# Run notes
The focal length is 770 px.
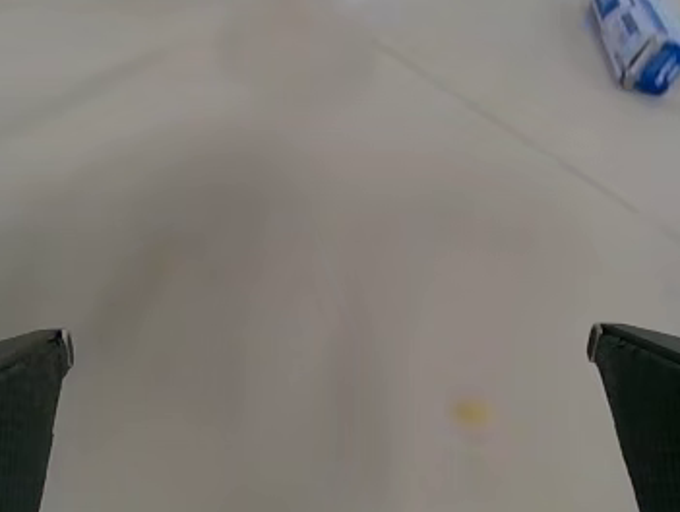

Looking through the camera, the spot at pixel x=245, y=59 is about 439 millimetres away.
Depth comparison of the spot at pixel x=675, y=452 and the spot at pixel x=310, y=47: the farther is the spot at pixel x=310, y=47.
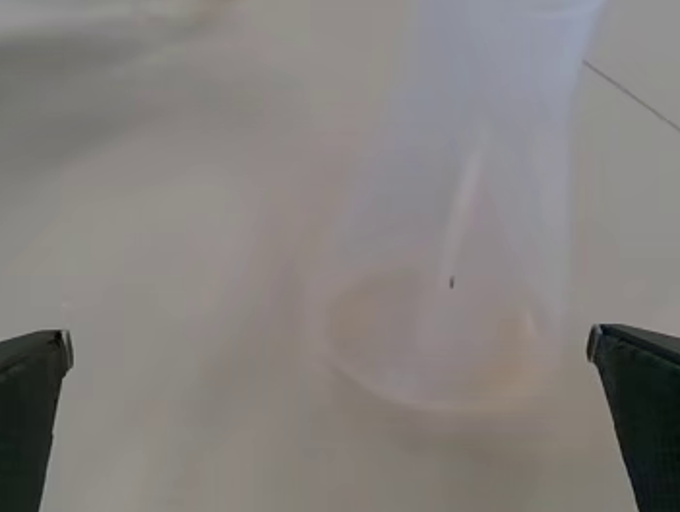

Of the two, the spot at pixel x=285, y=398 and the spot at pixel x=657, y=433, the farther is the spot at pixel x=285, y=398.
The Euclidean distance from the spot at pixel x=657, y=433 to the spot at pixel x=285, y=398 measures 168 millimetres.
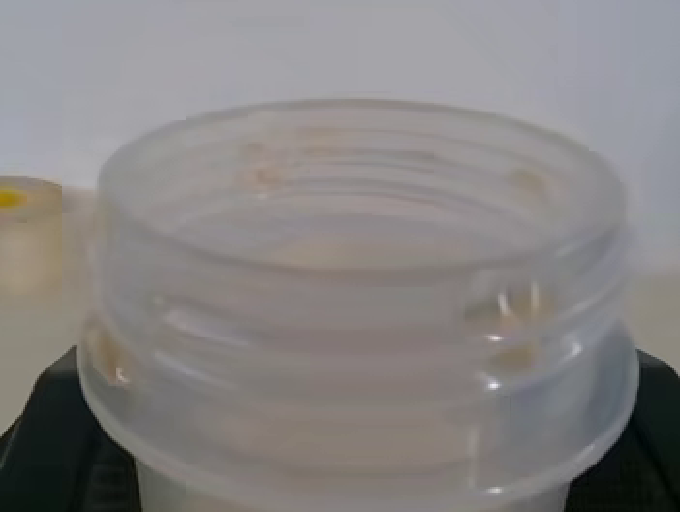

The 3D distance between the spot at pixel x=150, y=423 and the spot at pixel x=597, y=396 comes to 40 millimetres.
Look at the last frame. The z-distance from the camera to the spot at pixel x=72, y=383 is 73 millimetres.
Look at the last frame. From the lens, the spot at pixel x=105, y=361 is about 68 millimetres away.
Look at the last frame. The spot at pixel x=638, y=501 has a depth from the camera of 66 millimetres.
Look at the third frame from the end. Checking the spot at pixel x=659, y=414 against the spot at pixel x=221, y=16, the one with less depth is the spot at pixel x=659, y=414.
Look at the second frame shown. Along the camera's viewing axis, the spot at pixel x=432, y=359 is 263 millimetres out.
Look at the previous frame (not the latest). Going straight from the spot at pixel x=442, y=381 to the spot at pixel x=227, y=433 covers 75 millimetres.
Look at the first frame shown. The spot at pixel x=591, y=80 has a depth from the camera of 500 millimetres.
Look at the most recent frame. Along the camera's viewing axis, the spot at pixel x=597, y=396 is 69 millimetres out.
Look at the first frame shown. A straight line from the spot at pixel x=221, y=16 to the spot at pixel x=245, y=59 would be 62 millimetres long.
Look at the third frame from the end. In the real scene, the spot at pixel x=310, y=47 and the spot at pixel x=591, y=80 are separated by 181 millimetres, point to point.
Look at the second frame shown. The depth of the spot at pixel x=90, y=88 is 390 millimetres.
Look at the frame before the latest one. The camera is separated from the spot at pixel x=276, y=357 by 257 millimetres.
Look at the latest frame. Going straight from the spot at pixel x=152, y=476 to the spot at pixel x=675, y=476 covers 45 millimetres.
